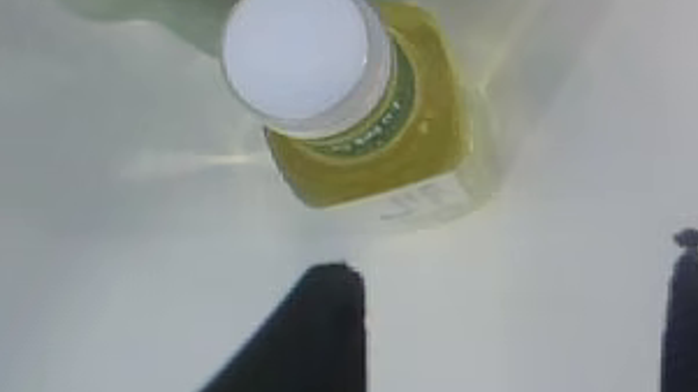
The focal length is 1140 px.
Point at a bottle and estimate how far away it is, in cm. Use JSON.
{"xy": [349, 82], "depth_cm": 28.0}
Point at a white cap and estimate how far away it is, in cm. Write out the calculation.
Position in the image: (309, 47)
Opposite edges: (237, 3), (374, 106)
Apparent size = √((374 - 237)² + (106 - 3)²) = 171 px
Real size ≈ 4.3 cm
Distance = focal length · real size / apparent size = 1140 · 4.3 / 171 = 28.7 cm
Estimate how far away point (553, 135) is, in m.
0.477
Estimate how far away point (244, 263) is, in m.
0.476
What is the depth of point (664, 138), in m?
0.472
